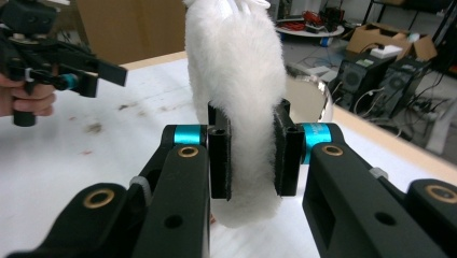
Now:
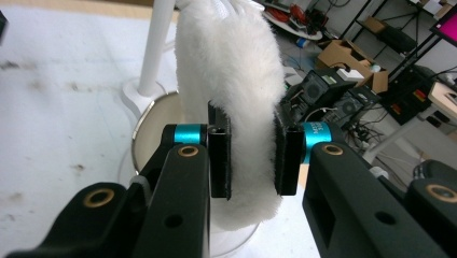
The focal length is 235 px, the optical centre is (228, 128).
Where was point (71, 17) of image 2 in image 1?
[144, 70]
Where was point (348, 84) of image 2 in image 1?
[387, 60]
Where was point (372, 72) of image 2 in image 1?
[411, 42]
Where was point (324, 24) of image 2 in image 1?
[342, 17]
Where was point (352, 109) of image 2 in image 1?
[401, 82]
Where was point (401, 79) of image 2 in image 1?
[449, 37]
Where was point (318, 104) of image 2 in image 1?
[362, 90]
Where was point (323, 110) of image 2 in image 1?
[370, 93]
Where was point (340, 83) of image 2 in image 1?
[377, 62]
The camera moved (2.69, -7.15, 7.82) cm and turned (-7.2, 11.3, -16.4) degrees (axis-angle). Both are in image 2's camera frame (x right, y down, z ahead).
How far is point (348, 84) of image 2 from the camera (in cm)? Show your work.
Same point in image 1: (387, 60)
Lens distortion: small
Without the rotation = (387, 60) rotated by (7.2, -11.3, 16.4) degrees = (346, 75)
Parallax in y = 75 - 84 = -9 px, too small to triangulate
Estimated depth ≈ 148.8 cm
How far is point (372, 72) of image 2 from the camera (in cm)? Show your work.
Same point in image 1: (411, 42)
Lens distortion: small
Without the rotation = (411, 42) rotated by (7.2, -11.3, 16.4) degrees = (370, 66)
Parallax in y = 66 - 72 = -6 px, too small to triangulate
Estimated depth ≈ 206.9 cm
